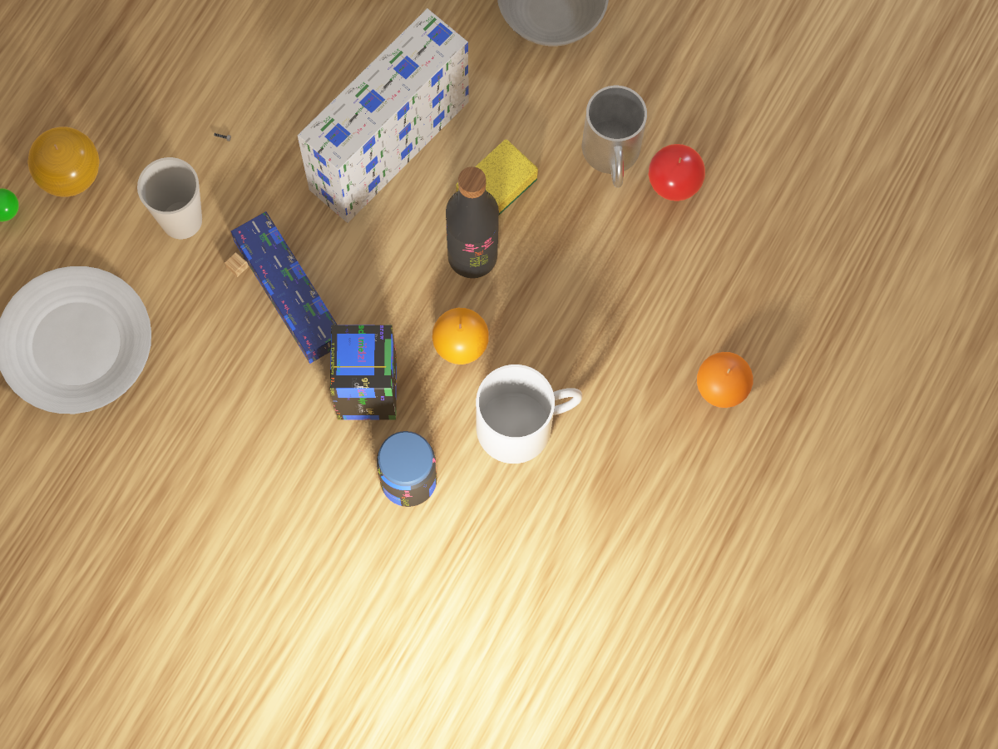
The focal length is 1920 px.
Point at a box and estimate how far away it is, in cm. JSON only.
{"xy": [386, 116], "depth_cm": 217.1}
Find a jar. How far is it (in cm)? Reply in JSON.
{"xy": [407, 468], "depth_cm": 210.9}
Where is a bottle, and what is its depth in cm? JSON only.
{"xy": [471, 225], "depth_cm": 214.2}
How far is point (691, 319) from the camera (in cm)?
227.6
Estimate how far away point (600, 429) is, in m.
2.235
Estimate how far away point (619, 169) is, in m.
2.247
